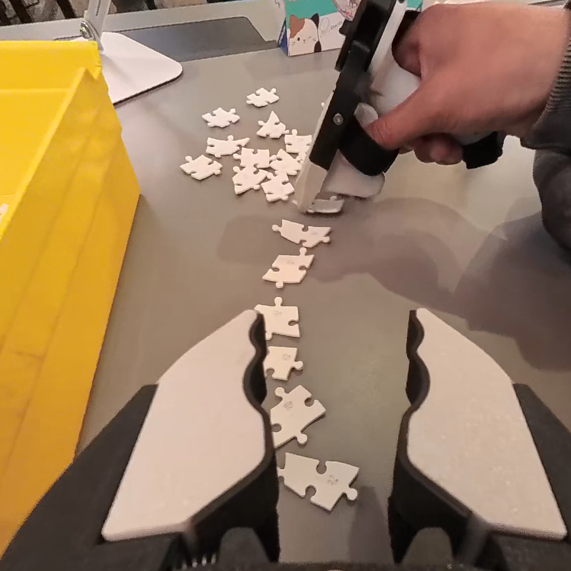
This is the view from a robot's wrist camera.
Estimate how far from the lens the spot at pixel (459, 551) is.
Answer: 56 millimetres, roughly.
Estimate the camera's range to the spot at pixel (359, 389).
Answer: Looks like 212 millimetres.
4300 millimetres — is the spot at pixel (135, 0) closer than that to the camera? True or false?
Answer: True
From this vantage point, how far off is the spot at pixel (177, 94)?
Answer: I'd say 468 millimetres.
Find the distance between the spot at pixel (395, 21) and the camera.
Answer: Roughly 212 millimetres from the viewpoint.
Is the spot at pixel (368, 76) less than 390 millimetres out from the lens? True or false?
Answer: True
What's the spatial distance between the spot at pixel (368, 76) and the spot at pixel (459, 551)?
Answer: It comes to 233 millimetres.
